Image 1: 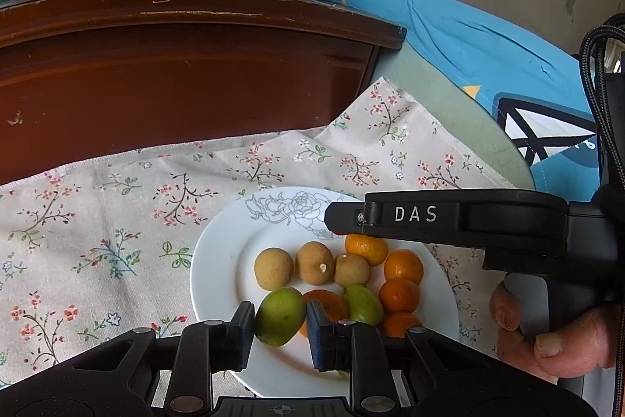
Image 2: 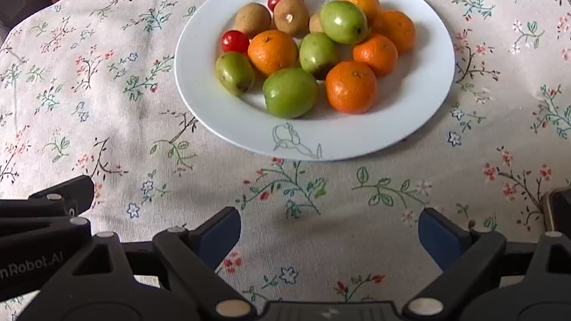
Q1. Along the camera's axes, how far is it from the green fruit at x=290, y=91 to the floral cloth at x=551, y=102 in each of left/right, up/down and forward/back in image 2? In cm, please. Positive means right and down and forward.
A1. (19.1, 0.0, 2.5)

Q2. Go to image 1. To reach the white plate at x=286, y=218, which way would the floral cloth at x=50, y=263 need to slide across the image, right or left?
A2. right

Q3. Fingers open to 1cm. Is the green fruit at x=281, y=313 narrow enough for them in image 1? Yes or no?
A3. no

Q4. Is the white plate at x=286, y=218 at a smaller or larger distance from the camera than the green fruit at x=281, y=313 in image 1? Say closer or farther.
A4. farther

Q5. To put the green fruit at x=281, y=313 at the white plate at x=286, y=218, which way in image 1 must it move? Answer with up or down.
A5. up

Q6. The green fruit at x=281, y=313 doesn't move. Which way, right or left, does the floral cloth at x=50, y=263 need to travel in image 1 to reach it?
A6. right

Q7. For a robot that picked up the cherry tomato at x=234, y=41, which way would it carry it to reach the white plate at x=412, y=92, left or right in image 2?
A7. right

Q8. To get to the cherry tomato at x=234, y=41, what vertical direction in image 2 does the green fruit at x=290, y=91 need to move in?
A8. up

